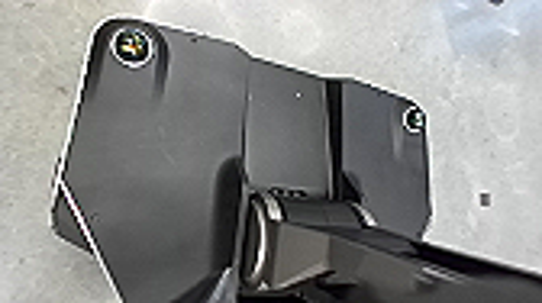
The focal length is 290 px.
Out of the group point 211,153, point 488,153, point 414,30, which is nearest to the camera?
point 211,153

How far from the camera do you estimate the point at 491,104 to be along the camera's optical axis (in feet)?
3.975

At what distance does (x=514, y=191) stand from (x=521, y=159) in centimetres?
15.2

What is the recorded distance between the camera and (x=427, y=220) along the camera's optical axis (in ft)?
1.977

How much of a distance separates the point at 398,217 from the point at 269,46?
556 mm

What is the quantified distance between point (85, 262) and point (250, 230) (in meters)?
0.468

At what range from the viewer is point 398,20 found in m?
1.024

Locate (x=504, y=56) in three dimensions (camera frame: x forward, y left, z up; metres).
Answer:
(1.260, -1.007, 0.411)

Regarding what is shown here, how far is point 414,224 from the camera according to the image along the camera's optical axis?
1.929ft

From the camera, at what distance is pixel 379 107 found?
594 mm

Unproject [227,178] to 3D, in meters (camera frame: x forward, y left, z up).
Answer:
(0.427, 0.063, -0.040)

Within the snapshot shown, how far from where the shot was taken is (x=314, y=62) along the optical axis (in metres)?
0.884

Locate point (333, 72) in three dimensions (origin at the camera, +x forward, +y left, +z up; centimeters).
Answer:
(91.0, -19.5, 24.6)

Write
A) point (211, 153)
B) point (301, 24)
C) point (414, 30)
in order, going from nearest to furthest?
point (211, 153) < point (301, 24) < point (414, 30)

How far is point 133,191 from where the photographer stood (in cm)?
38.3

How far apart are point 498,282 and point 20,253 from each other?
2.535 feet

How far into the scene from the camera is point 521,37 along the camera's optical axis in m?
1.312

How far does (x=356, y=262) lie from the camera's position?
0.249m

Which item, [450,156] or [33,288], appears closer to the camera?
[33,288]

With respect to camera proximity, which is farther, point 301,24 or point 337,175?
point 301,24

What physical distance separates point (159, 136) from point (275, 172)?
0.197m

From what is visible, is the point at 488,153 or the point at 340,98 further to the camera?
the point at 488,153

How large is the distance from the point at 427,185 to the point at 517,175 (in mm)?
961
